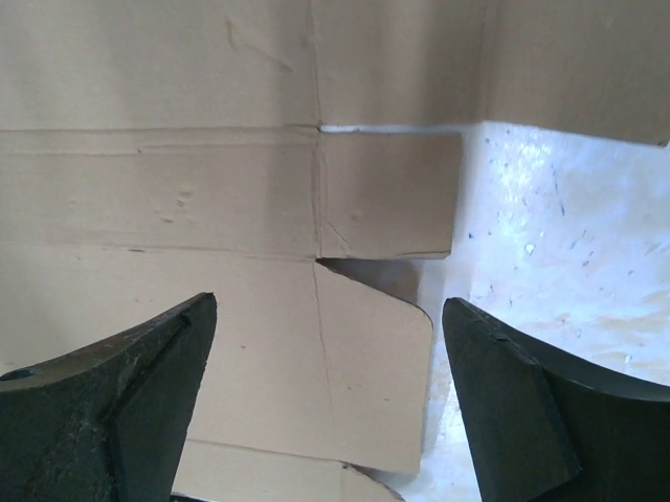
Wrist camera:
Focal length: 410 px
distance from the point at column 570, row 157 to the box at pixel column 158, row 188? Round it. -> 0.18 m
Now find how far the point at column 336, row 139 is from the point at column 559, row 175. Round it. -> 0.09 m
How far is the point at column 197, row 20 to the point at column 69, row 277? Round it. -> 0.17 m
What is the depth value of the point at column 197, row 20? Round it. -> 0.16 m
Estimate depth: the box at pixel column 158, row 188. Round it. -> 0.20 m
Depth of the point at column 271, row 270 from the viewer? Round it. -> 0.21 m
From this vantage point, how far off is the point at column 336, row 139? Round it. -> 0.17 m
